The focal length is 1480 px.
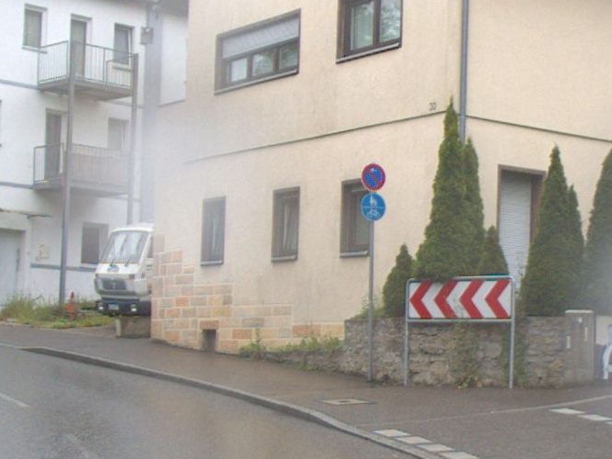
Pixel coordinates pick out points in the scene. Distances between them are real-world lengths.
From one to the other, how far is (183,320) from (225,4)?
19.9 feet

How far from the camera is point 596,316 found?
2017 cm

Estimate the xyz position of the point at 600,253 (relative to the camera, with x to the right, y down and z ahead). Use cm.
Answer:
(408, 31, 2031)

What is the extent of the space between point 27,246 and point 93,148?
3.04 meters

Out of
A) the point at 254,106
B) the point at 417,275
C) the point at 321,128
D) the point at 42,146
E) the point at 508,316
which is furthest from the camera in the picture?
the point at 42,146

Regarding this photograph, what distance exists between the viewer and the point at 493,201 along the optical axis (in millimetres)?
23844

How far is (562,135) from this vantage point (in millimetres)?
24741

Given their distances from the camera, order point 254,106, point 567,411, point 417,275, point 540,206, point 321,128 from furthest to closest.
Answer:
1. point 254,106
2. point 321,128
3. point 540,206
4. point 417,275
5. point 567,411

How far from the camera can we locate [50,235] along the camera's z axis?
40.9 m

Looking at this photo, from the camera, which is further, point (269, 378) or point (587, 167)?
point (587, 167)

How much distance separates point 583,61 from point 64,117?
1997 centimetres

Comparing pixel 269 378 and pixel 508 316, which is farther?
pixel 269 378

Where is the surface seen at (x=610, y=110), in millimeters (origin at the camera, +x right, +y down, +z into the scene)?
(5254, -1969, 25340)

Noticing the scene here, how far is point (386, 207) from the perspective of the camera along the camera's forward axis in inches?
898

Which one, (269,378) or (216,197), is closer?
(269,378)

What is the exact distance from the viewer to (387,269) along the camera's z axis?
80.3ft

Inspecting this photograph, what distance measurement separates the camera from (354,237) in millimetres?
25569

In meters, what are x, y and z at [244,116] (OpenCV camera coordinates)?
(-1.15, -2.05, 28.73)

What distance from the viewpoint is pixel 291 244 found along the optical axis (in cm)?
2747

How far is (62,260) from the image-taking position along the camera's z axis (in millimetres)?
41193

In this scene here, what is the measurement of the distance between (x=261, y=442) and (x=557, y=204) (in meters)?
8.96

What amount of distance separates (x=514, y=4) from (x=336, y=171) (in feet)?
13.9

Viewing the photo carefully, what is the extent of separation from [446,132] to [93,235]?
68.0 ft
